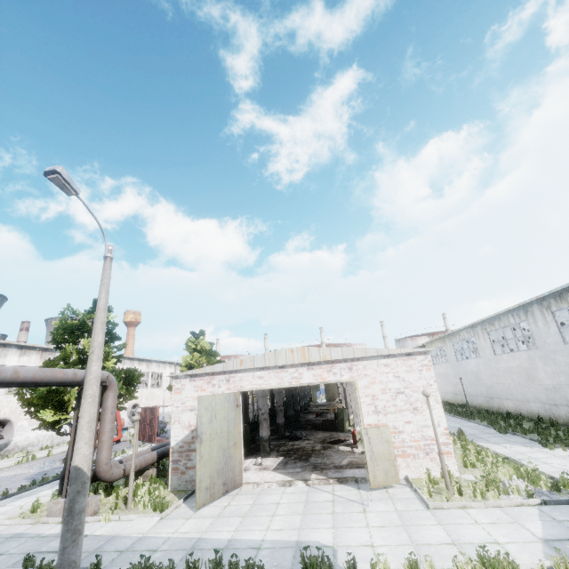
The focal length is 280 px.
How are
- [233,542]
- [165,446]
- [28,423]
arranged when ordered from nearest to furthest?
[233,542]
[165,446]
[28,423]

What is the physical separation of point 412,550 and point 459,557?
3.27 feet

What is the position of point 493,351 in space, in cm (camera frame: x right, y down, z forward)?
(1840, 590, 2500)

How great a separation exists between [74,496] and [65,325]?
32.3ft

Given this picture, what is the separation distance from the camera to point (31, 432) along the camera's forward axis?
2752cm

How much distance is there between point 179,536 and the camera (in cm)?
871

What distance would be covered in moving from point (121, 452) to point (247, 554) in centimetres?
1994

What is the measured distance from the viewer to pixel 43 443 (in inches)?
1120

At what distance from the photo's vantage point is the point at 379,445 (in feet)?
36.9

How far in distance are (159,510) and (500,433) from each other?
65.2 feet

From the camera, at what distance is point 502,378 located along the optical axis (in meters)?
24.2

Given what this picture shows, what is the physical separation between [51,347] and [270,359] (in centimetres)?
2918

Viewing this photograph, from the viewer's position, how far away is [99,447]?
1209cm

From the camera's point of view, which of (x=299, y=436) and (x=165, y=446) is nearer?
(x=165, y=446)

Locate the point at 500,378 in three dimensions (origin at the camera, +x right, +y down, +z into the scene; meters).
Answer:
(18.60, 8.09, 24.55)

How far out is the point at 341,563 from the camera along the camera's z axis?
674 centimetres

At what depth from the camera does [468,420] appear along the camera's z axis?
23062 mm

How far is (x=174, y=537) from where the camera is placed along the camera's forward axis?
869 centimetres

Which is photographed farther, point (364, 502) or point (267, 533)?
point (364, 502)

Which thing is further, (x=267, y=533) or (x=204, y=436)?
(x=204, y=436)

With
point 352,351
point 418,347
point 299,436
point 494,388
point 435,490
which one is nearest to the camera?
point 435,490

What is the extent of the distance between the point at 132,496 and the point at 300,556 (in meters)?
8.78

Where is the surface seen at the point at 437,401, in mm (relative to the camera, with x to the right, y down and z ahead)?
(6717, 5121, 12461)
